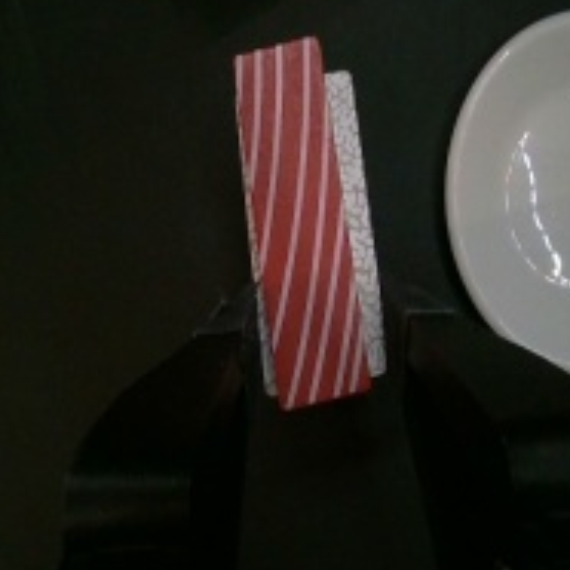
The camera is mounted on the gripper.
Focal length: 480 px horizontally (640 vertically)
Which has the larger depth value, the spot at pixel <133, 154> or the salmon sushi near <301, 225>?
The spot at pixel <133, 154>.
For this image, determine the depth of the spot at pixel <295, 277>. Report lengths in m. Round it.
0.13 meters.
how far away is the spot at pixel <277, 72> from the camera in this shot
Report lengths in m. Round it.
0.13 meters.
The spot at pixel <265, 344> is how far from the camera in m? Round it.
0.14 meters.
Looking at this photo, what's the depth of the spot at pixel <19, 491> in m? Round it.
0.20 meters.
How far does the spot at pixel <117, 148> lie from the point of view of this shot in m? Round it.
0.20 meters.
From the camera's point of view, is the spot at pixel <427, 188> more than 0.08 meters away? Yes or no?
Yes.
